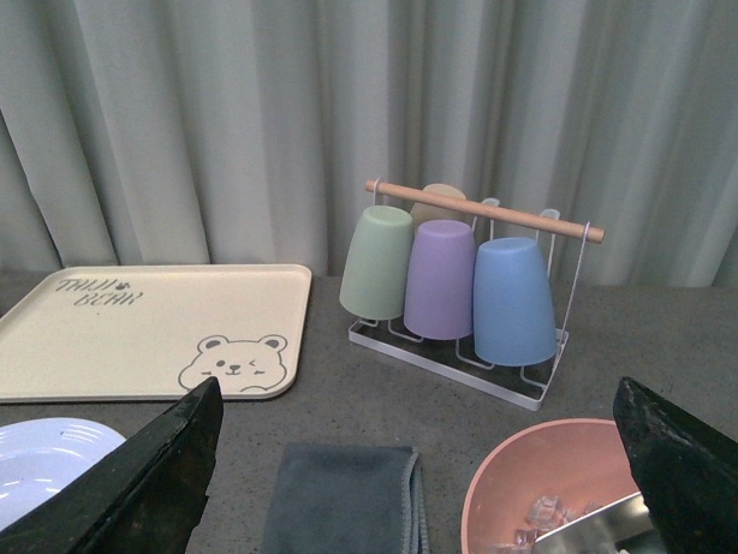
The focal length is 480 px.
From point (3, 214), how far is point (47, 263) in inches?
3.51

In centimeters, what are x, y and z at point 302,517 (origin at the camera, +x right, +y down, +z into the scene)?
(-5.1, 18.5, 36.3)

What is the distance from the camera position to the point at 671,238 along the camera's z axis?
69.2cm

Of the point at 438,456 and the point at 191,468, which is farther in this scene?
the point at 438,456

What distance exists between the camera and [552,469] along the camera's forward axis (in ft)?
1.12

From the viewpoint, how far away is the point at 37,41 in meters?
0.56

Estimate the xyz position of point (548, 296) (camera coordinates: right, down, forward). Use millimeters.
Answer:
(165, 18, 437)

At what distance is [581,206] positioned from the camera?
0.69 meters

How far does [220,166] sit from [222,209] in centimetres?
6.4

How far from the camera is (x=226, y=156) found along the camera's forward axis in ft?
2.09

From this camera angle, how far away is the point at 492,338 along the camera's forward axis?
442 mm

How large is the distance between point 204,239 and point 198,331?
0.18 m

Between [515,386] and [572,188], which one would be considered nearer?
[515,386]

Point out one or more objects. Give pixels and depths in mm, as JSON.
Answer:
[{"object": "pink bowl", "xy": [525, 481], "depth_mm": 336}]

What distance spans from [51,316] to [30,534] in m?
0.67

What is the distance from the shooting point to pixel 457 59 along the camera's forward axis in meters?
0.59

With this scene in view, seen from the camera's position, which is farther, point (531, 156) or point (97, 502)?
point (531, 156)

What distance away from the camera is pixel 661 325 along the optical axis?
0.60 meters
